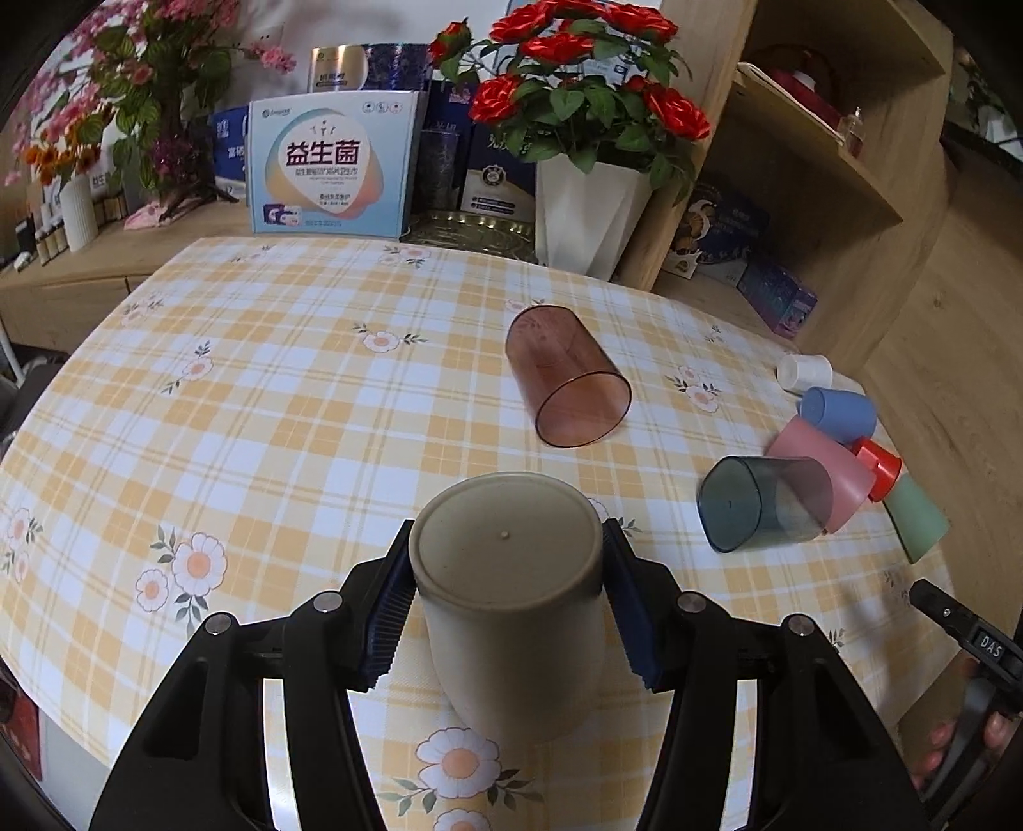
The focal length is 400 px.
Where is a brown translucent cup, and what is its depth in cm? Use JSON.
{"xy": [577, 396], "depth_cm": 24.7}
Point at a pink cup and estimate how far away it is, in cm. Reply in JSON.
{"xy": [800, 440], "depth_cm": 28.1}
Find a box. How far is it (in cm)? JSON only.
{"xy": [332, 160], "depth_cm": 43.4}
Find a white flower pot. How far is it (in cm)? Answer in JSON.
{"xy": [587, 215], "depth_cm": 44.4}
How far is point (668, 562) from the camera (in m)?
0.230
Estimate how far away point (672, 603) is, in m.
0.075
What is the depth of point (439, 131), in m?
0.514
